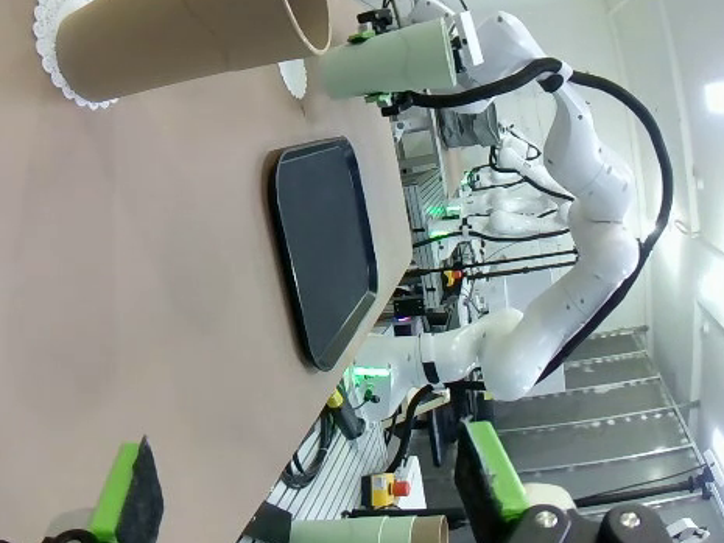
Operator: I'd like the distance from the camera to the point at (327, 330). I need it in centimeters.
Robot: 69.2
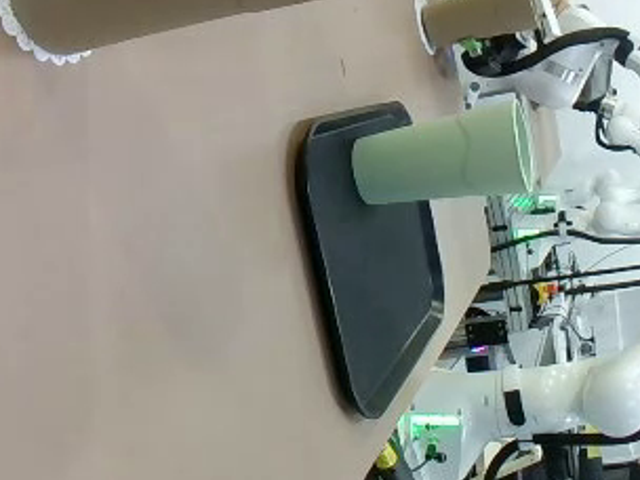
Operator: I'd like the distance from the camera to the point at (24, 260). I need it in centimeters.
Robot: 32.4
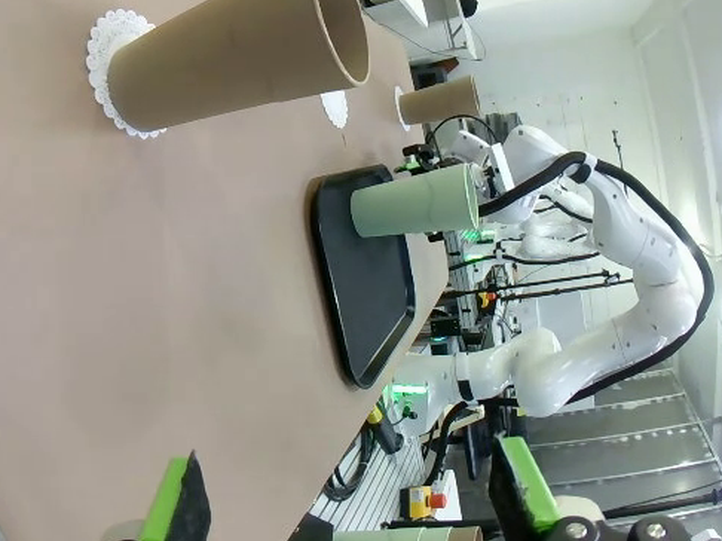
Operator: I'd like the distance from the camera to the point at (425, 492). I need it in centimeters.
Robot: 122.1
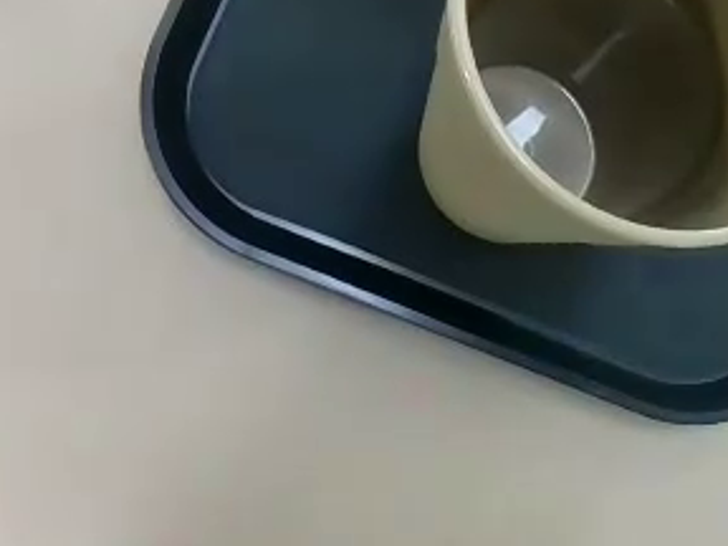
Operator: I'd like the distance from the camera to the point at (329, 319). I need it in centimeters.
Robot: 31.3
